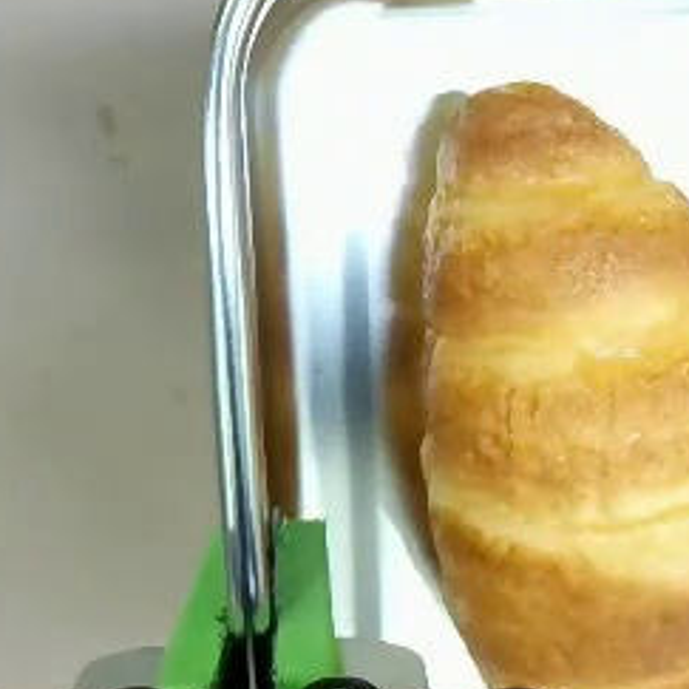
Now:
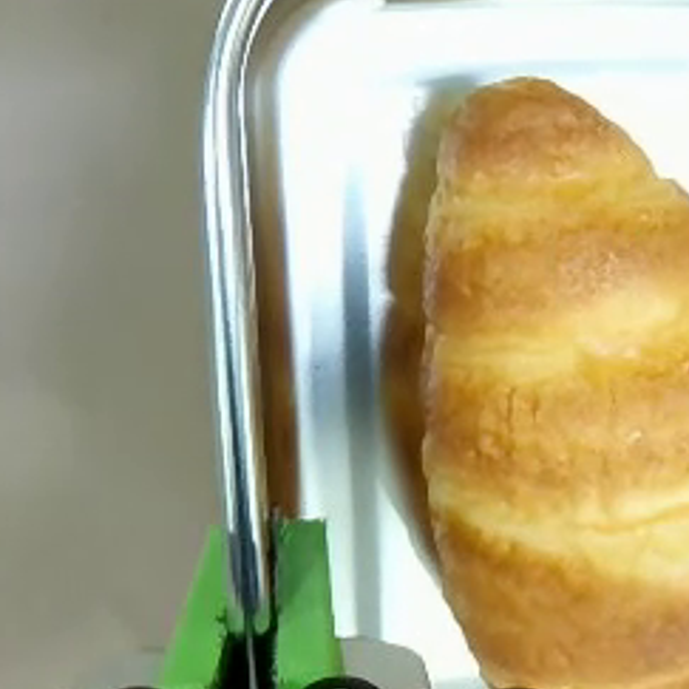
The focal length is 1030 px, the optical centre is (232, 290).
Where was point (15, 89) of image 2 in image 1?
out of view
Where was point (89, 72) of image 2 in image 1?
[5, 314]
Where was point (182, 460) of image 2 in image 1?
[66, 514]
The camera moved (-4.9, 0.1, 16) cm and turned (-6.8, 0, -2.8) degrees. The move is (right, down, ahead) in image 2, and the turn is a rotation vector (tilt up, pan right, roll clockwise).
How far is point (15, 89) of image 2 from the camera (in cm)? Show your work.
In image 1: out of view, so can't triangulate
Depth ≈ 16.7 cm
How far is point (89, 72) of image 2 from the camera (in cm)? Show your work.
In image 1: (5, 314)
Lens distortion: small
With the camera's turn undone = (5, 314) rotated by (6.8, 0, 2.8) degrees = (6, 180)
Shift in y = 180 - 72 = 108 px
Pixels from centre = 180 - 290 = -110 px
Depth = (focal length · move down - pixels from centre · move ahead) / shift = (1030 · 0.1 - (-110) · 16) / 108 = (103 - (-1760)) / 108 = 1863 / 108 = 17.2 cm
